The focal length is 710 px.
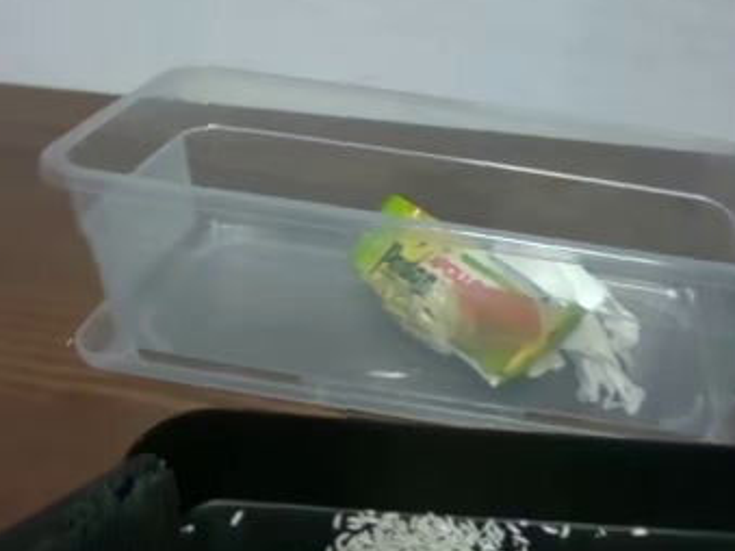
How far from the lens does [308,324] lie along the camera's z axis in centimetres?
32.3

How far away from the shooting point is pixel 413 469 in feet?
0.915

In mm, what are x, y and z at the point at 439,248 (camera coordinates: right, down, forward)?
(29, -11, 275)

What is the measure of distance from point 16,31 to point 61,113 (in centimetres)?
8.2

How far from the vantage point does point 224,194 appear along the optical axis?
11.24 inches

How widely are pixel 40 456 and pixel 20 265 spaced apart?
152 millimetres

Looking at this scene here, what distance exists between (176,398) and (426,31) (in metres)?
0.351

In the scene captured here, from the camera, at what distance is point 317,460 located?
0.282m

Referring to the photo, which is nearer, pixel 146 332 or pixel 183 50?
pixel 146 332

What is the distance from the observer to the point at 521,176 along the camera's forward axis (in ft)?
1.284

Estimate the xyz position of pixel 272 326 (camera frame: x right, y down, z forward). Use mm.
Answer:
(-41, 22, 330)

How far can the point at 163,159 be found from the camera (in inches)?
15.51

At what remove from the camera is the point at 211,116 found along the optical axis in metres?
0.416

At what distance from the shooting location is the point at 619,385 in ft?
1.014

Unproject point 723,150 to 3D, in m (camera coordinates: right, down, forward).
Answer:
(0.182, -0.064, 0.335)

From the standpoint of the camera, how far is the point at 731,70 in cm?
52.5

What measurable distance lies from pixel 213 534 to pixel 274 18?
418 millimetres

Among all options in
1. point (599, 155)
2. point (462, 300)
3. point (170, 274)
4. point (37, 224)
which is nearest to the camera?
point (462, 300)

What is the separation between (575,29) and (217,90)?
0.943ft

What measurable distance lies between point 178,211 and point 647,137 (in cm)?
23.5

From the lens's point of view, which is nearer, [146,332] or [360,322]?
[360,322]

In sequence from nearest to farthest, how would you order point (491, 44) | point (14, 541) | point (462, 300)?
point (14, 541)
point (462, 300)
point (491, 44)
